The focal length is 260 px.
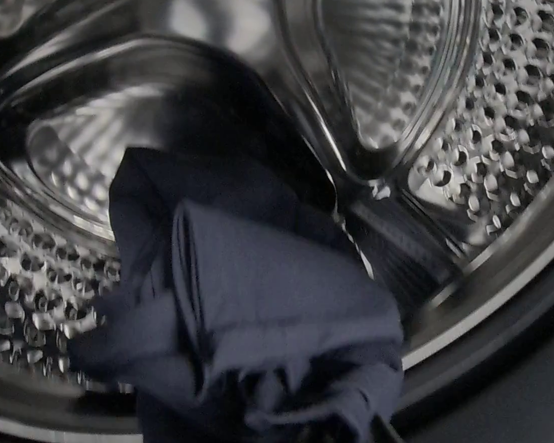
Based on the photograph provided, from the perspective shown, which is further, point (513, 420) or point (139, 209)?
point (139, 209)

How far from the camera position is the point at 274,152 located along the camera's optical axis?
10.13 inches

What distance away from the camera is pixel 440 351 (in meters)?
0.09

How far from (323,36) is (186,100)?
0.407ft

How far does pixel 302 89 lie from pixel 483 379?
0.816ft

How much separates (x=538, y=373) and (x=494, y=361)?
0.067 feet

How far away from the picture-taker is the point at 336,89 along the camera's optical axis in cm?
23.2

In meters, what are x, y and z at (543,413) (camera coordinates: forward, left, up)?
(0.048, -0.099, -0.071)

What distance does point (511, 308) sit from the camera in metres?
0.08

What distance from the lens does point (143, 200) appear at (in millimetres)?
178

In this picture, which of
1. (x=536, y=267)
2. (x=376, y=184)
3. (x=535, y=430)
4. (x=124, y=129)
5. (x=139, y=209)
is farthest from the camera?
(x=376, y=184)

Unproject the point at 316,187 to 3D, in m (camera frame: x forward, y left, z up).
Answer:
(0.287, -0.042, 0.038)

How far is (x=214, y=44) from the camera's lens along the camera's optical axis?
7.66 inches

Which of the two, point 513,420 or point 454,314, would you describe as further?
point 454,314

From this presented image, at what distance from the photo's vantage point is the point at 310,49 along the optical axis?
20.3cm

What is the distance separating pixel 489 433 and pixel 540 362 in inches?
1.50

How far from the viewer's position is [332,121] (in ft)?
0.83
